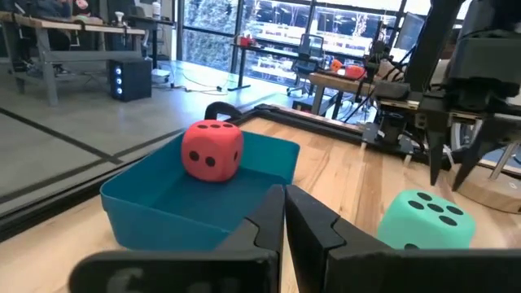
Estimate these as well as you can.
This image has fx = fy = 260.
Which of the turquoise die at pixel (426,223) or the red die at pixel (212,139) does not have the other one to its left, from the camera's view?
the red die

If this photo were mirrored horizontally, would the red die at pixel (212,139) appear to the right or left of the turquoise die at pixel (426,223)?
right

If y increases upward from the bottom of the image, is the y of the turquoise die at pixel (426,223) minus the y of the red die at pixel (212,139) positive or negative?
negative

